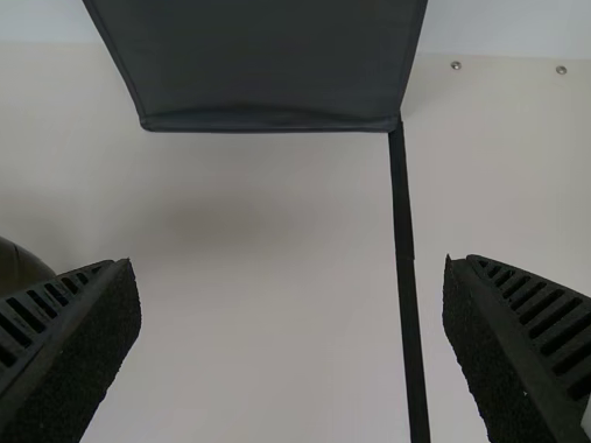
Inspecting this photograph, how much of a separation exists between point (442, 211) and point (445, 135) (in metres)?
0.103

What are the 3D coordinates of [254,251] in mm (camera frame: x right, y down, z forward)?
(-41, 31, 471)

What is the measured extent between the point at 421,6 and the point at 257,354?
1.121 feet

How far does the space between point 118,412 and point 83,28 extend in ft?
1.502

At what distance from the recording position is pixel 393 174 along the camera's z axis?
20.17 inches

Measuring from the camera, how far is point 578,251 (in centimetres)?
46.8

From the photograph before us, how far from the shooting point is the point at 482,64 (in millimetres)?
588

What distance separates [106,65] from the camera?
589 millimetres

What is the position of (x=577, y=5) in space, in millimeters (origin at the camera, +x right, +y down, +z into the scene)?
(332, -255, 524)

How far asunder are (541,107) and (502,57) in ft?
0.294

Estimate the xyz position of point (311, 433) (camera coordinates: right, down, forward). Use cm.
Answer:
(1.4, 18.5, 39.1)

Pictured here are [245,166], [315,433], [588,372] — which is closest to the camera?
[588,372]

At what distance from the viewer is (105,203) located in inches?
19.62

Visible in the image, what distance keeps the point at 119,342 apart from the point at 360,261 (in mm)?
374

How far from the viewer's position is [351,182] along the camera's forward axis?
20.00 inches

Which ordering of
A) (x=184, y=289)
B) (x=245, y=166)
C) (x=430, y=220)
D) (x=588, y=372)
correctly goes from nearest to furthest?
(x=588, y=372)
(x=184, y=289)
(x=430, y=220)
(x=245, y=166)

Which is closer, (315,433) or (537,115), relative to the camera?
(315,433)

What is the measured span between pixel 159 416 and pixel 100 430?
0.050 m

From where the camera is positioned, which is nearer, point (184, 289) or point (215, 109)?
point (184, 289)

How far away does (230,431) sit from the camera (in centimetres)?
39.3

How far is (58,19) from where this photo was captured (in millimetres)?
577

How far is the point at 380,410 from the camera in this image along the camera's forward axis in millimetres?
398

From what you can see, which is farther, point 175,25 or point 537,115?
point 537,115
